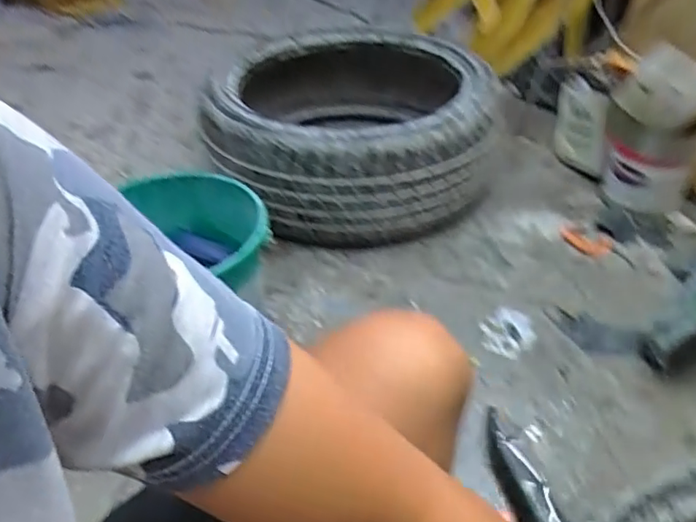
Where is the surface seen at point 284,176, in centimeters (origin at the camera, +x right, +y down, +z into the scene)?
(-11.7, -15.7, 106.9)

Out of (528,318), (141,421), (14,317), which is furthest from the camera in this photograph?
(528,318)

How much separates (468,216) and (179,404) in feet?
3.602

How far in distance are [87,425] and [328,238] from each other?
95.4 cm

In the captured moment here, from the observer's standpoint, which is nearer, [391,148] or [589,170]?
[391,148]

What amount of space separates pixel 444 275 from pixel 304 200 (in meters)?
0.304

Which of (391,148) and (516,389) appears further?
(391,148)

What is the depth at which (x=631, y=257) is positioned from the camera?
1.191 meters

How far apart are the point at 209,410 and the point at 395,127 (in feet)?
2.946

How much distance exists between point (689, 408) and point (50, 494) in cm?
92.9

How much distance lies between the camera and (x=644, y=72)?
1.169m

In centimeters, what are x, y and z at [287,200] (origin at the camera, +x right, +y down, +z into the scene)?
(-11.6, -11.6, 110.9)

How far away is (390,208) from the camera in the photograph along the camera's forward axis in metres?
1.109

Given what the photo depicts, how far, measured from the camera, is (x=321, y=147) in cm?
103.6

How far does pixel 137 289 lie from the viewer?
0.198 m

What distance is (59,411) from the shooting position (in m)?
0.193

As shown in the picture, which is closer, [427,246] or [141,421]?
[141,421]

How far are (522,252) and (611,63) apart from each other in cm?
46.8

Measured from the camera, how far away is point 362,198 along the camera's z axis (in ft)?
3.531

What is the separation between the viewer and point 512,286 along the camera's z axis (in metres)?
1.058

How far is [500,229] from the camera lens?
1.214 metres

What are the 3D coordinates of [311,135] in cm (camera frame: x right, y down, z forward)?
(-6.6, -22.5, 103.1)

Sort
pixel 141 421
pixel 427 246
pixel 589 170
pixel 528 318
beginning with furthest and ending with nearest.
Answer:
pixel 589 170 > pixel 427 246 > pixel 528 318 > pixel 141 421
